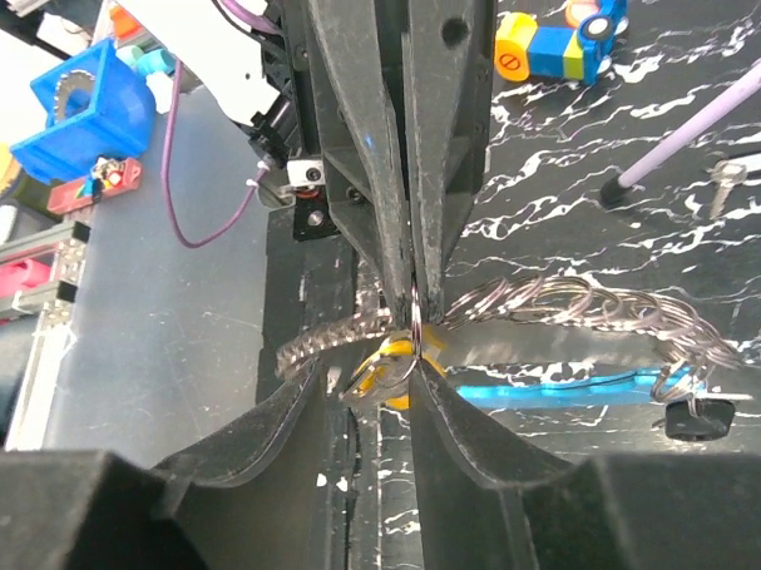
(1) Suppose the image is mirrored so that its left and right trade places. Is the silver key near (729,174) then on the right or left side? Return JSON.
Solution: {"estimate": "left"}
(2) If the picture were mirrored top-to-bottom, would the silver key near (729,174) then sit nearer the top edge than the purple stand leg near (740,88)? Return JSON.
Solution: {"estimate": "yes"}
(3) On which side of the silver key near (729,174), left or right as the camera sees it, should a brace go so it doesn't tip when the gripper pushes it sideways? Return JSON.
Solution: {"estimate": "right"}
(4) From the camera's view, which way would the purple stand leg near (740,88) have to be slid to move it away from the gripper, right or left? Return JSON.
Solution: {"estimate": "right"}
